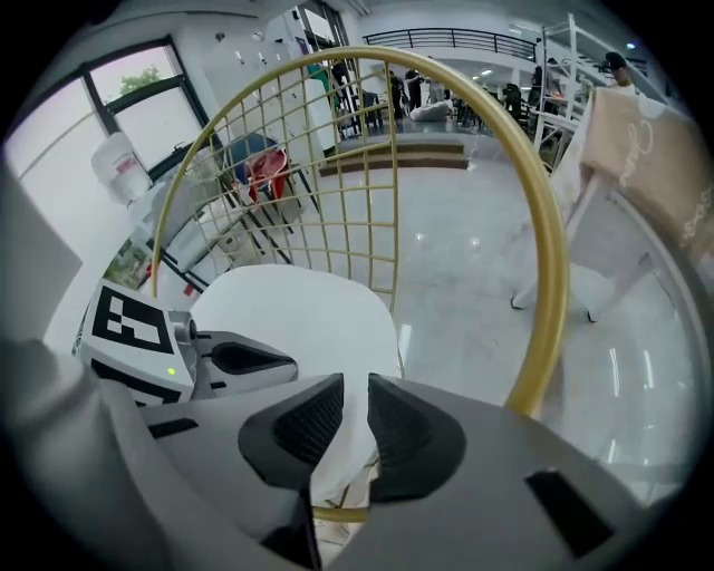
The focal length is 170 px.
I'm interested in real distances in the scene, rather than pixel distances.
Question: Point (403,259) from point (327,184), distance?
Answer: 151.5 centimetres

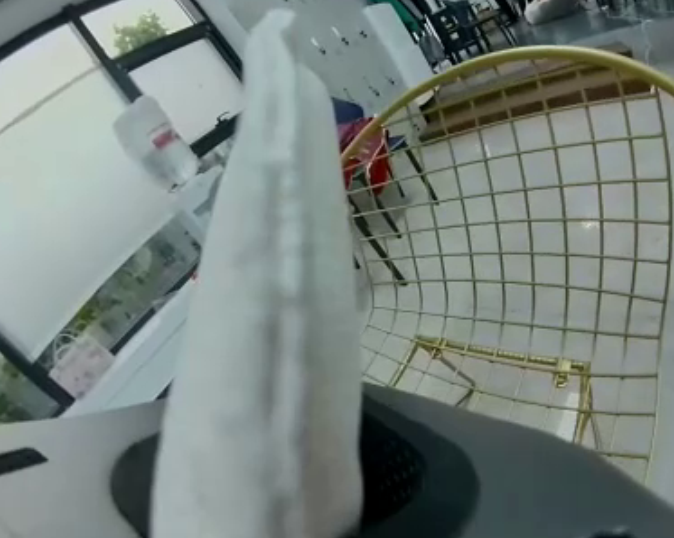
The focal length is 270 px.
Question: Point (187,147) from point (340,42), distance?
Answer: 134.9 centimetres

